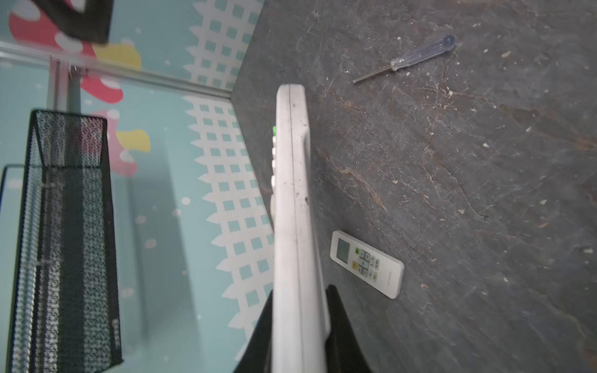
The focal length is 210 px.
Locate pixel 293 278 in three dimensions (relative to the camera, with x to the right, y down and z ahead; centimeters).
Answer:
(-0.3, 2.7, 6.2)

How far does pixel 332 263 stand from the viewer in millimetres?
423

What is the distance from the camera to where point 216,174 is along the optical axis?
63.5 centimetres

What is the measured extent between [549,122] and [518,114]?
0.92 inches

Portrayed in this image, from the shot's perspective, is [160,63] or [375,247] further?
[160,63]

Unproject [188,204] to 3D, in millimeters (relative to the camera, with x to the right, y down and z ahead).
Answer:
(-300, 59, 550)

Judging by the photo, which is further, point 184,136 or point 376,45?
point 184,136

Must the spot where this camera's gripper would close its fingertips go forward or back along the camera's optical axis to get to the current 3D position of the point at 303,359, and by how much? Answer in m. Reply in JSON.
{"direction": "back", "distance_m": 0.041}

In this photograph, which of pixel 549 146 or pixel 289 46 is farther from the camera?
pixel 289 46

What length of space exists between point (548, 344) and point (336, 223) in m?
0.279

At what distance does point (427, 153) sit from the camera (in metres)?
0.282

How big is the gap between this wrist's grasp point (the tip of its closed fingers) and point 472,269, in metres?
0.263

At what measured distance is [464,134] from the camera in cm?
24.9

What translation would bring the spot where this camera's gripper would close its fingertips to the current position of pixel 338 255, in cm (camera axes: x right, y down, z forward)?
(6.8, 8.0, 29.5)

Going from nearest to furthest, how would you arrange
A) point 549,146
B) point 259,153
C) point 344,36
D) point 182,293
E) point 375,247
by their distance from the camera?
point 549,146
point 375,247
point 344,36
point 182,293
point 259,153

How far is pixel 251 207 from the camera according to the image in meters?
0.644

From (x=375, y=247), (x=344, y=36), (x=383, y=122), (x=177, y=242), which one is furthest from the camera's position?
(x=177, y=242)

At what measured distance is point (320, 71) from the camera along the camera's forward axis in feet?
1.391

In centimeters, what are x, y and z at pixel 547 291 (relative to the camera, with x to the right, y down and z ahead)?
(24.3, 10.3, 20.6)

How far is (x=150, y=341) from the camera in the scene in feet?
1.285

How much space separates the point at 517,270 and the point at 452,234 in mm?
63

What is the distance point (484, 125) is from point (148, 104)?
79.4 centimetres

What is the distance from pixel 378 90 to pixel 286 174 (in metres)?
0.305

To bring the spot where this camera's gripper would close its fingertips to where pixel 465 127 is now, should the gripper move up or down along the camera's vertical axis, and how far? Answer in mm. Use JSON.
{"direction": "up", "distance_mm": 110}

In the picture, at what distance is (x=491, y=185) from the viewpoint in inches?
9.18

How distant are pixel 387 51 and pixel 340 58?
9.5 centimetres

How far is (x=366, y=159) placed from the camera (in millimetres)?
354
